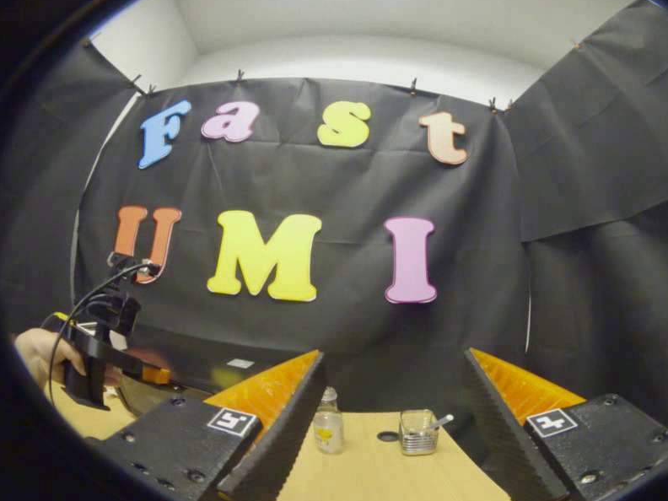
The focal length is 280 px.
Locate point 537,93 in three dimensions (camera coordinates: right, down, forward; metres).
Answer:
(0.777, -0.750, 0.682)

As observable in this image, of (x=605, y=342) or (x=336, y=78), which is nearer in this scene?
(x=605, y=342)

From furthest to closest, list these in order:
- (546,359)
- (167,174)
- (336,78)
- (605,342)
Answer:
(336,78)
(167,174)
(546,359)
(605,342)

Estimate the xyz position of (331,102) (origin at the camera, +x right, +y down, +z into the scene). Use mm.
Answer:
(-46, -698, 982)

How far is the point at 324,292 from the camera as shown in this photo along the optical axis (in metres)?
0.825

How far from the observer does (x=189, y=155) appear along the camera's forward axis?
90.1cm

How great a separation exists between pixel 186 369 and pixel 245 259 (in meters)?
0.477

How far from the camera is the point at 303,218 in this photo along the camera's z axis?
2.885 ft

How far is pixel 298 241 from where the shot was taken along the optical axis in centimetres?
86.1

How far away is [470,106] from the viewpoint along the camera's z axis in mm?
980

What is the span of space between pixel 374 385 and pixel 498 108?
150.1 centimetres

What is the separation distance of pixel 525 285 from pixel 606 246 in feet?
1.239

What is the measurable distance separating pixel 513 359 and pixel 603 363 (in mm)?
368

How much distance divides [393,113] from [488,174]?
19.26 inches

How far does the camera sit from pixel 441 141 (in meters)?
0.929

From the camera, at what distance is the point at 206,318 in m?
0.786

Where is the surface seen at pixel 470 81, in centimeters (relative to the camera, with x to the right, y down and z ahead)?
(81.1, -127.7, 127.4)

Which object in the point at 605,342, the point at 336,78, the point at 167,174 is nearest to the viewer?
the point at 605,342

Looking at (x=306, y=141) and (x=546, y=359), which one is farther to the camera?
(x=306, y=141)

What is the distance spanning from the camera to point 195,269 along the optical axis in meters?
0.825

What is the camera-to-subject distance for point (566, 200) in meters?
0.601

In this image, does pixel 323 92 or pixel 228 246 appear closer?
pixel 228 246

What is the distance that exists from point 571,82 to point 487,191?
627 mm
